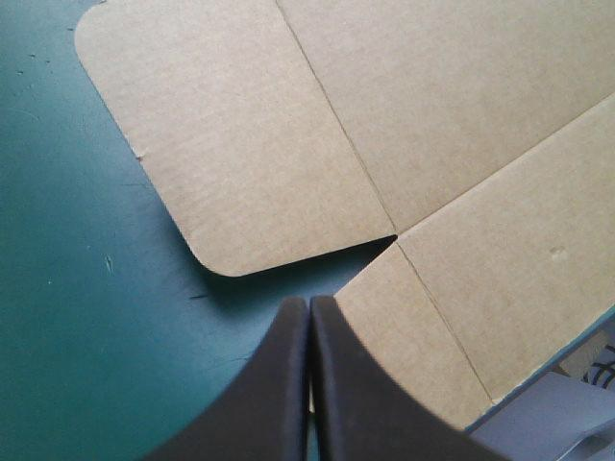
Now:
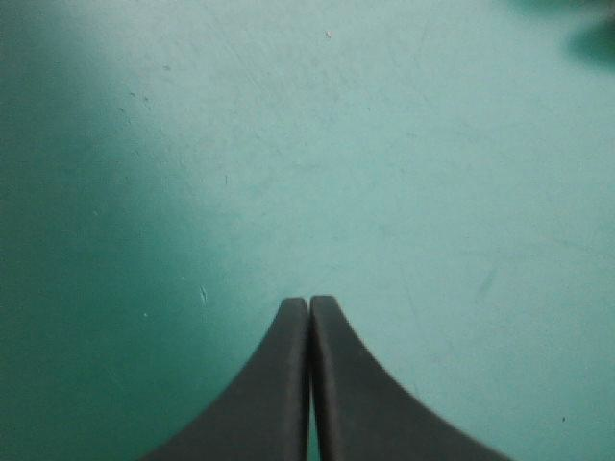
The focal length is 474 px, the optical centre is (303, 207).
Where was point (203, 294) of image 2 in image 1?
[109, 262]
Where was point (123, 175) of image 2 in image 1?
[24, 144]
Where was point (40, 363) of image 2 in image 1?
out of view
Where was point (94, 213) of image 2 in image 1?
out of view
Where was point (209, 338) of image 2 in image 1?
[115, 303]
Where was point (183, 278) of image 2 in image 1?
[88, 247]
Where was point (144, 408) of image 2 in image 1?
[49, 371]
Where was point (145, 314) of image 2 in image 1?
[49, 282]
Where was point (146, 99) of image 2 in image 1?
[48, 66]
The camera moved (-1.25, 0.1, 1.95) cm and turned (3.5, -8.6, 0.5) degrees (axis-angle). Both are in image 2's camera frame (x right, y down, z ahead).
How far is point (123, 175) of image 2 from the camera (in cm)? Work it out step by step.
In image 1: (24, 144)
Lens distortion: small
With the camera's turn undone = (24, 144) rotated by (-3.5, 8.6, -0.5) degrees = (114, 179)
Shift in x = 114 − 123 = -9 px, too small to triangulate
Estimated depth ≈ 27.6 cm
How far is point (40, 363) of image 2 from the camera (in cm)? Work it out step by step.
In image 1: out of view, so can't triangulate
Estimated depth ≈ 22.8 cm
